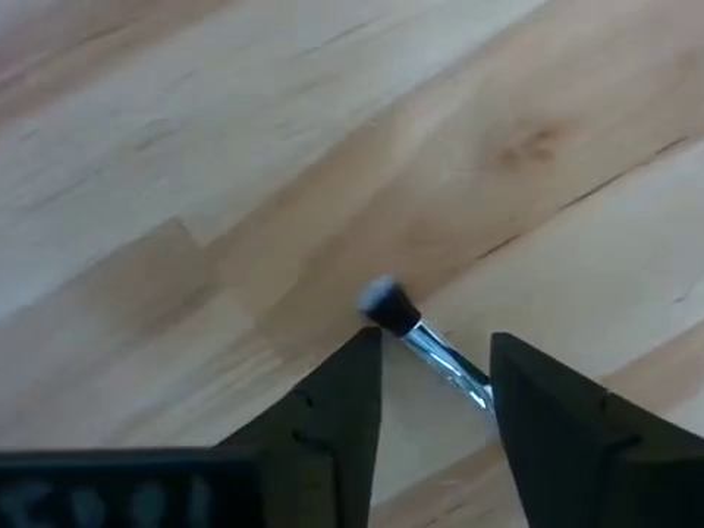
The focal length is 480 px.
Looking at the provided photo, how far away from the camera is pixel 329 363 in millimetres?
86

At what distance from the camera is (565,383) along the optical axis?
0.248 ft

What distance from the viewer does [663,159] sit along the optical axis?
101 millimetres

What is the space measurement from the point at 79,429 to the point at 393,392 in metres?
0.071

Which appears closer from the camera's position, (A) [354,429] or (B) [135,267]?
(A) [354,429]

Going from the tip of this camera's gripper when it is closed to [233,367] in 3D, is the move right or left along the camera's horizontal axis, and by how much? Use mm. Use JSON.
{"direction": "left", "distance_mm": 47}

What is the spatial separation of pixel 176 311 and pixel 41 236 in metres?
0.029

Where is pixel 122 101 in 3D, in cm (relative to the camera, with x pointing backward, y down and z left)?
(-9.2, -3.0, 4.2)

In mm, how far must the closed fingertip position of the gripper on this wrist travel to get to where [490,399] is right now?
21

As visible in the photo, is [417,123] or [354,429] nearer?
[354,429]

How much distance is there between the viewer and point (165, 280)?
4.03 inches

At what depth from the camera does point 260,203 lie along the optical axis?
99 mm

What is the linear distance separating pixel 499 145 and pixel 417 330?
45 millimetres

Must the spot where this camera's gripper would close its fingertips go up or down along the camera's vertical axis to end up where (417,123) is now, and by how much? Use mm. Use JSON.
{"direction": "up", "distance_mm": 49}

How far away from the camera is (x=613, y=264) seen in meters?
0.108

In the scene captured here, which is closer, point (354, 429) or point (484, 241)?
point (354, 429)

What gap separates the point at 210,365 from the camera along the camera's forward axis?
10.9cm

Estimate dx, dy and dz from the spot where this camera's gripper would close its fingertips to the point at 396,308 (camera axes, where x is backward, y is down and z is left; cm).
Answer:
(0.3, -1.0, 1.0)

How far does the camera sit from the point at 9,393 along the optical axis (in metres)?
0.107

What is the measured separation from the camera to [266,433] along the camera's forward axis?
6.2 cm

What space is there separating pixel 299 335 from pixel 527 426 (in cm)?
5.2

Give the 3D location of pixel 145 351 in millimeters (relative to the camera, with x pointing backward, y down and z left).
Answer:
(-107, 19, 44)

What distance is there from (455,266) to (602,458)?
5.5 cm

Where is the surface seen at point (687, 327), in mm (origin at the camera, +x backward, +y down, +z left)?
(-114, 16, -86)
